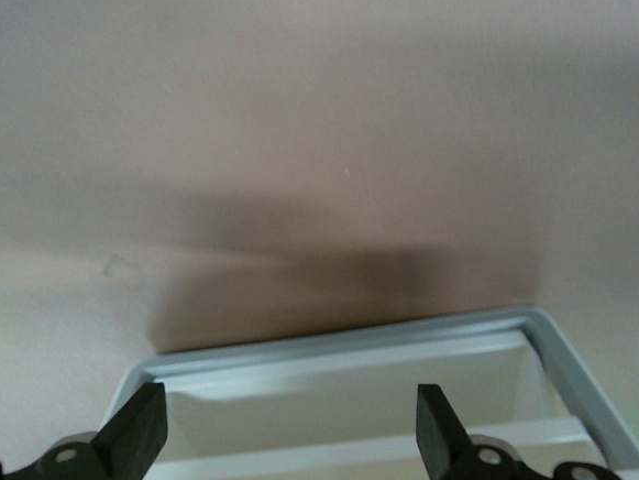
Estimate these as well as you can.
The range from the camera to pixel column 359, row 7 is 18.6 centimeters.
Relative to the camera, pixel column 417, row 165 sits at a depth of 22.8 centimeters.
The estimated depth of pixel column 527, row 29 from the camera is 19.1 centimeters.
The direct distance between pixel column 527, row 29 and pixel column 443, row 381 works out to 21.8 centimeters.
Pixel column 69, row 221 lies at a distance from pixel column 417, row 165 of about 20.0 centimeters.
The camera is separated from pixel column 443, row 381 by 29.3 centimeters.
